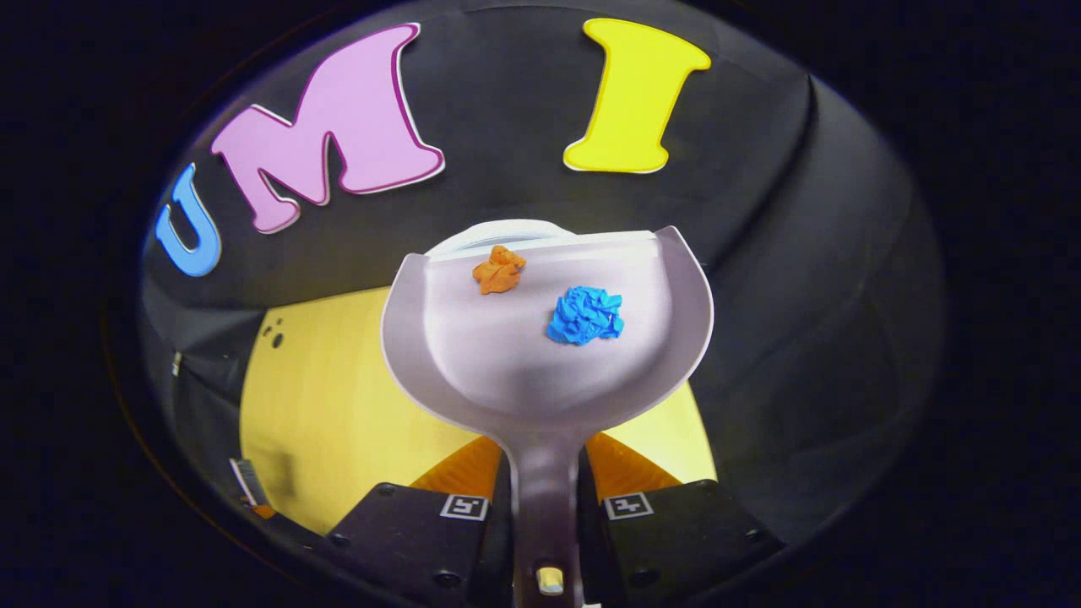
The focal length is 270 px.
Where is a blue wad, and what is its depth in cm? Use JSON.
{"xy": [585, 317], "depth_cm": 16.9}
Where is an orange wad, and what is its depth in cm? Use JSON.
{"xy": [500, 270], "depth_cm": 19.3}
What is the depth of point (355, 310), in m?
0.416
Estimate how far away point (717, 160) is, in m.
0.301
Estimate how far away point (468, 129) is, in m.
0.228
